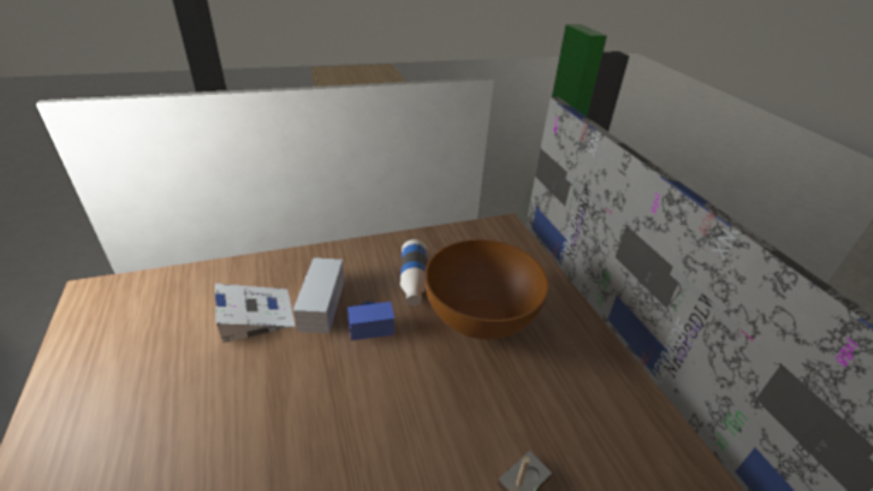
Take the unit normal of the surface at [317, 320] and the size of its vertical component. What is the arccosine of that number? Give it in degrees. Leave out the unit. 90
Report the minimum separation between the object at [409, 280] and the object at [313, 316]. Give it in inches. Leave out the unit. 4.8
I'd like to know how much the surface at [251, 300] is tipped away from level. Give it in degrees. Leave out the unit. 22
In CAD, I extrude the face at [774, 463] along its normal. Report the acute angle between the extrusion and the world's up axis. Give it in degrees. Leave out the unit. 90
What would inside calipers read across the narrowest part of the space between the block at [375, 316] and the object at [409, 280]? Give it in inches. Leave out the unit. 1.5
